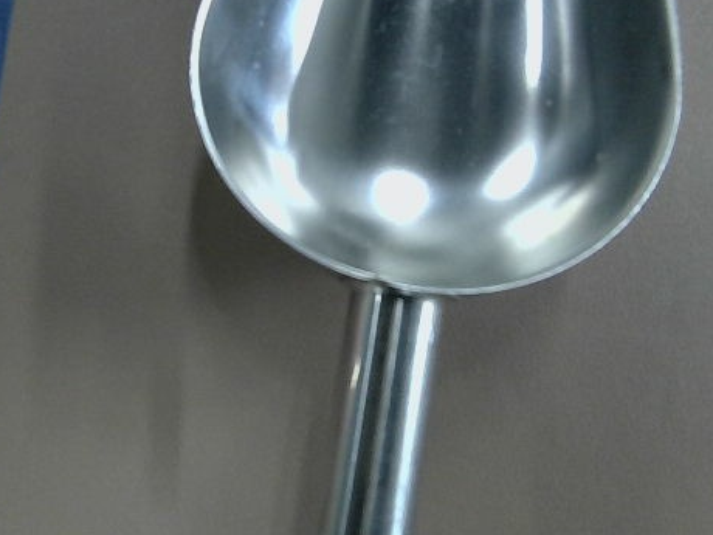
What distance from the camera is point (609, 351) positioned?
18.8cm

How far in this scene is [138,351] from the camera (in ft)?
0.606

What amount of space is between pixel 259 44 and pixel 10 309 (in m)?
0.097

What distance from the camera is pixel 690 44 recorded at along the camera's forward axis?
0.618 ft

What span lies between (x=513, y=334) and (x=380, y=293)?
0.183 ft

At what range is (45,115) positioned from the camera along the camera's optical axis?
18.4 cm

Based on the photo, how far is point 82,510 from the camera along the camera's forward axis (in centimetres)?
18.5

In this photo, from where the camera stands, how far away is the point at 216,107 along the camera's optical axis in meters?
0.140

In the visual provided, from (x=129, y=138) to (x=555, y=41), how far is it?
0.358ft

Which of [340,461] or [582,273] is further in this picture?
[582,273]

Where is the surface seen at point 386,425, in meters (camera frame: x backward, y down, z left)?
(-0.162, 0.035, -0.007)

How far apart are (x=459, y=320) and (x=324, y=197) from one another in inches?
2.07

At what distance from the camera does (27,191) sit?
0.603ft

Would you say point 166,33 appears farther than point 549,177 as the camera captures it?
Yes

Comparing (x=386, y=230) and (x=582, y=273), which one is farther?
(x=582, y=273)

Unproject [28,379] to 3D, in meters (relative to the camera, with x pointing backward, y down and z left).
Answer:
(-0.184, 0.029, 0.086)

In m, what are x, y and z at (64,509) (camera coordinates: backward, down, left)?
(-0.185, 0.063, 0.076)

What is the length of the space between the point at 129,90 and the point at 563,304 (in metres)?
0.126

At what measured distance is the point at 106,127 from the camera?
0.604ft

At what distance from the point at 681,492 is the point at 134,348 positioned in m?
0.143

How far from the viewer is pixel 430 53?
0.566 ft
